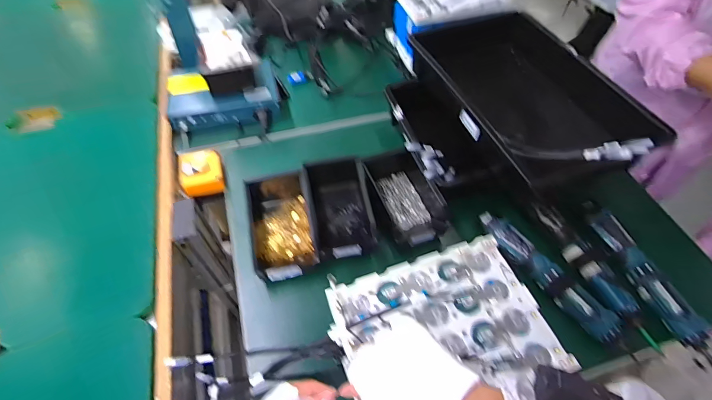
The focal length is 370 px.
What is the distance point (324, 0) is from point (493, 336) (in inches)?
34.37

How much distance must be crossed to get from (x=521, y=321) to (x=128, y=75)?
5.898 ft

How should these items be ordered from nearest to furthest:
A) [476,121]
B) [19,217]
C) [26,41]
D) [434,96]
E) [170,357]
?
[170,357] → [476,121] → [434,96] → [19,217] → [26,41]

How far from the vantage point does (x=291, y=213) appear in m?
0.693

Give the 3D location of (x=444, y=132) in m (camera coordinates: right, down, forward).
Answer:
(0.172, -0.131, 0.725)

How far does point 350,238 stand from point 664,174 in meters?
0.839

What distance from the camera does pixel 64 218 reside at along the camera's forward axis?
863 millimetres

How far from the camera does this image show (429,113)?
2.420 feet

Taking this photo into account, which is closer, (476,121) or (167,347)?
(167,347)

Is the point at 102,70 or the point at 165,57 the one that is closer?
the point at 165,57

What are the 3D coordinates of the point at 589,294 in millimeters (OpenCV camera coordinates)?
(365, 148, 587)

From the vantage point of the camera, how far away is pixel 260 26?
3.290ft

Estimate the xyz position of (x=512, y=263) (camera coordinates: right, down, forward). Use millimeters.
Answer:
(269, 110, 644)

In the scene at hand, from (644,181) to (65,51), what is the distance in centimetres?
197.3

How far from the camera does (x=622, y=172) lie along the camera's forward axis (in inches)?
27.86

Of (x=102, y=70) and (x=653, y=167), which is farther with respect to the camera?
(x=102, y=70)

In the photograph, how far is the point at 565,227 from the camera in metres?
0.662

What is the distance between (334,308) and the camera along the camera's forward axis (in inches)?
17.43

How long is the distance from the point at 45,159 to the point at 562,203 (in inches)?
42.81

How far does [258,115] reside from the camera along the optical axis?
0.805 metres

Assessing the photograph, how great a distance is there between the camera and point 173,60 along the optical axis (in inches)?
35.92

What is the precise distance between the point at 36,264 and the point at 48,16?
1037 mm

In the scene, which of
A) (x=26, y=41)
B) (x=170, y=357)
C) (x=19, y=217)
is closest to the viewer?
(x=170, y=357)
